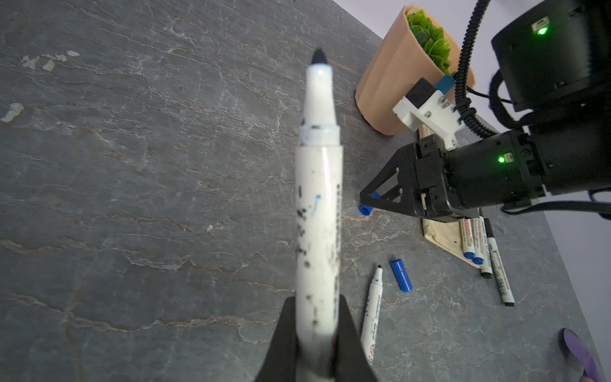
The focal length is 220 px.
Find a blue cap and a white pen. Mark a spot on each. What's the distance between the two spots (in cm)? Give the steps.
Blue cap: pixel (397, 265), depth ≈ 26.1 cm
White pen: pixel (319, 153), depth ≈ 5.5 cm
Offset across the image ≈ 14.2 cm
Depth offset = 26.1 - 5.5 = 20.6 cm
Straight-line distance = sqrt(offset across the image^2 + depth offset^2) = sqrt(14.2^2 + 20.6^2) = 25.0 cm
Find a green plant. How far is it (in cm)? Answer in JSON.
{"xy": [427, 33], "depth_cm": 26.2}
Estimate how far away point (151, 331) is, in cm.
15.0
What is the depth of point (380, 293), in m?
0.233
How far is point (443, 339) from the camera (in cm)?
26.5
